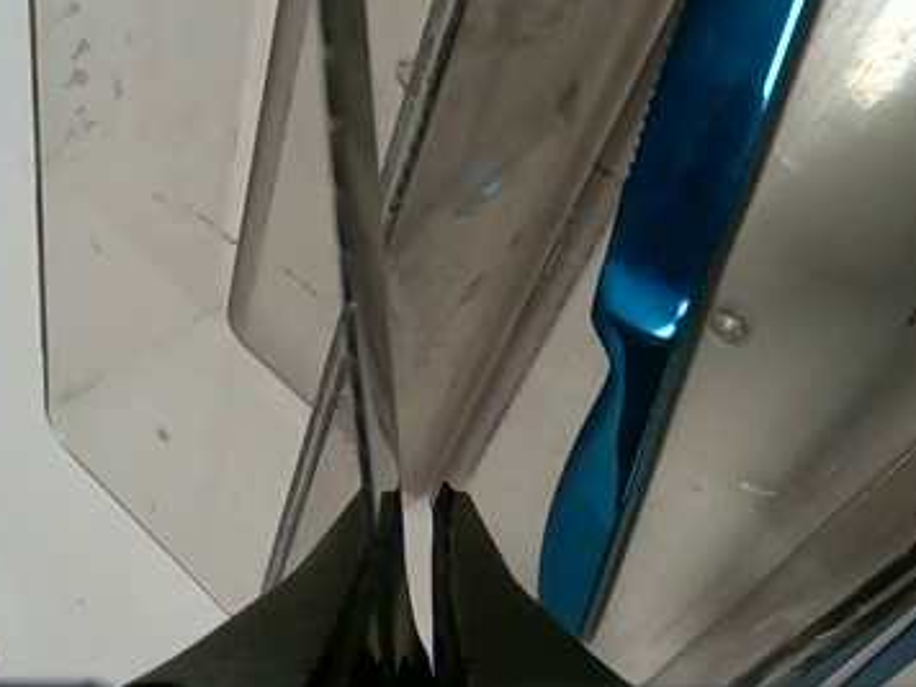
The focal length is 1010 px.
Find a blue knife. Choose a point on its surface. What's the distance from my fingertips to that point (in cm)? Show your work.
Where the fingertips would meet: at (418, 516), depth ≈ 14.9 cm
Blue knife: at (732, 106), depth ≈ 15.7 cm
Ahead = object depth − fingertip depth = 15.7 − 14.9 = 0.8 cm
Right of the fingertips ≈ 4.9 cm
Down from the fingertips ≈ -6.3 cm
Distance = √(ahead² + right² + down²) = √(0.8² + 4.9² + (-6.3)²) = 8.0 cm
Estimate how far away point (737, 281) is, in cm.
17.5
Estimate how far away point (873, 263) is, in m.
0.16
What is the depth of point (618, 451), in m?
0.21
